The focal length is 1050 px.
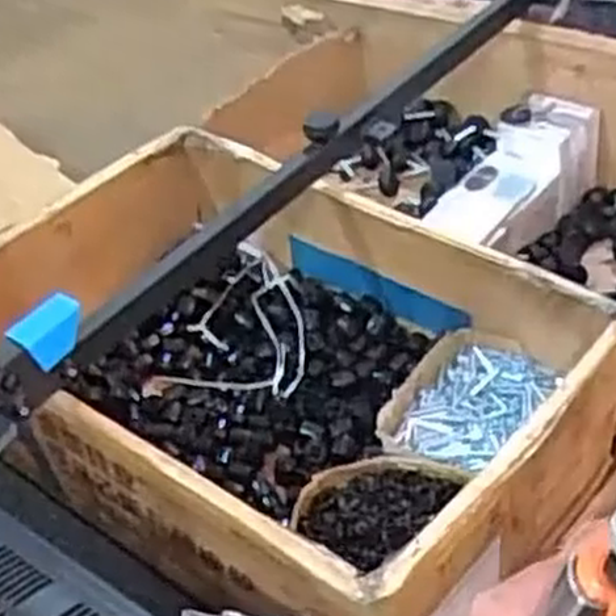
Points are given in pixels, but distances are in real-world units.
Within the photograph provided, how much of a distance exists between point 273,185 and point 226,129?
0.337 meters

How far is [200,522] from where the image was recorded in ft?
2.445

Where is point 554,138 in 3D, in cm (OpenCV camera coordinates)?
(26.4, -18.0, 113.4)

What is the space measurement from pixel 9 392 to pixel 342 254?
0.397 metres

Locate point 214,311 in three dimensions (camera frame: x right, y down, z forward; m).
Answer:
(-0.096, 0.005, 1.094)

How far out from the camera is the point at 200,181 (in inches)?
44.00

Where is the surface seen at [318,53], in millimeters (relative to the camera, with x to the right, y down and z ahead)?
(13, -310, 1313)

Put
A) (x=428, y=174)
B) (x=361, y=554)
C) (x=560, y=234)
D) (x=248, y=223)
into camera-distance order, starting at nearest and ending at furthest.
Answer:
(x=361, y=554)
(x=248, y=223)
(x=560, y=234)
(x=428, y=174)

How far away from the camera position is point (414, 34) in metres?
1.280

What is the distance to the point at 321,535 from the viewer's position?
0.816 m

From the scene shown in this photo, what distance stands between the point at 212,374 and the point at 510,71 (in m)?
0.503

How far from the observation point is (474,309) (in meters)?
0.941

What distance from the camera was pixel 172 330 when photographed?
1.087m

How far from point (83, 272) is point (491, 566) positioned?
1.762ft

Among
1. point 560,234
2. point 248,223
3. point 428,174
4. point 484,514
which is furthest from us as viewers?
point 428,174

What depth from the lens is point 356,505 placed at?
836mm

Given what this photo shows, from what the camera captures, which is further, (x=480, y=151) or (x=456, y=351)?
(x=480, y=151)

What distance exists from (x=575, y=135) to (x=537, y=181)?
6.4 cm

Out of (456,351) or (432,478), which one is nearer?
(432,478)

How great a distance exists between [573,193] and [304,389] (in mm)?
398

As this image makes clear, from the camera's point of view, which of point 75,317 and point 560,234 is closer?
point 75,317

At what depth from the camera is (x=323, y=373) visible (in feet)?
3.285

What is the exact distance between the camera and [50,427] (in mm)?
839
